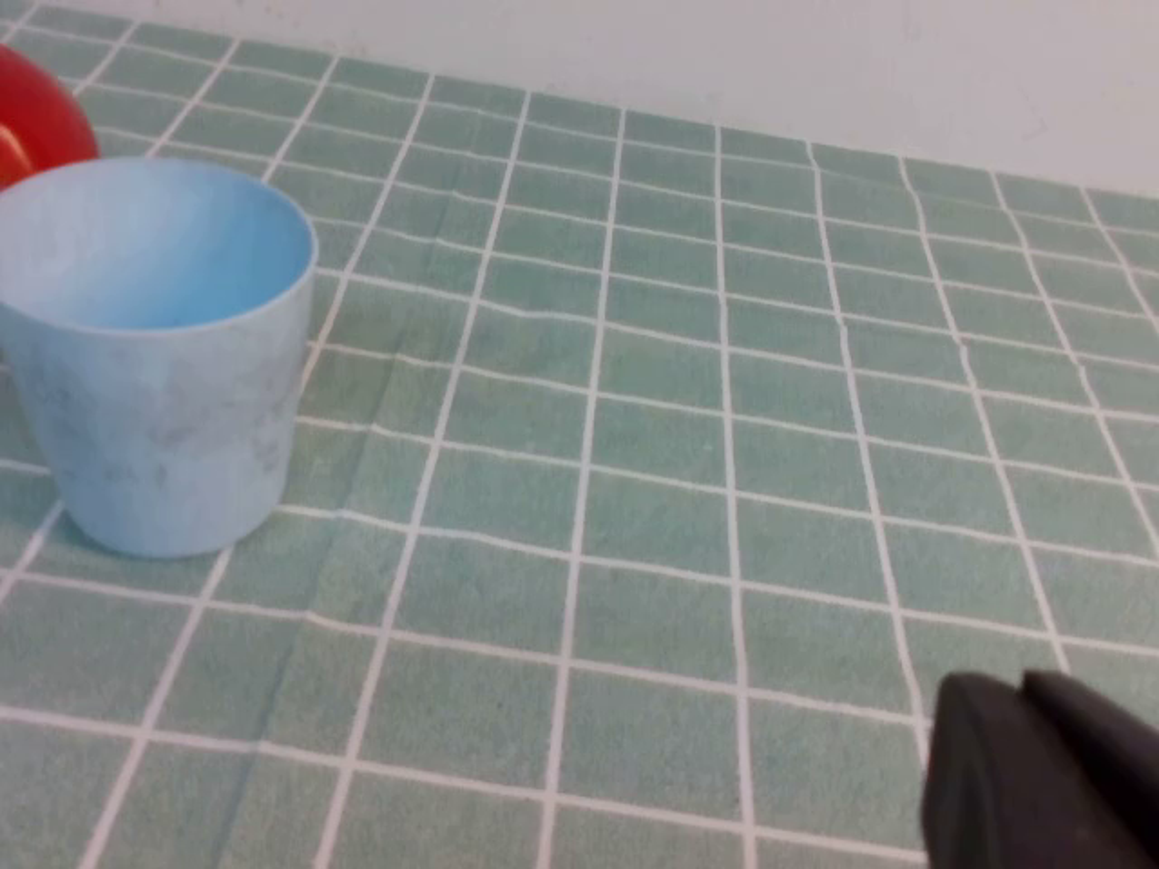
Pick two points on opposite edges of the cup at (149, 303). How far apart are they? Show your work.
True span: about 10.3 cm
Edges: (118, 550), (167, 160)
Span in pixels = sqrt((167 - 118)^2 + (550 - 160)^2) = 393 px
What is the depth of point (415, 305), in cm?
40.6
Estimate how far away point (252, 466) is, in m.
0.288
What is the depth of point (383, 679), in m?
0.278
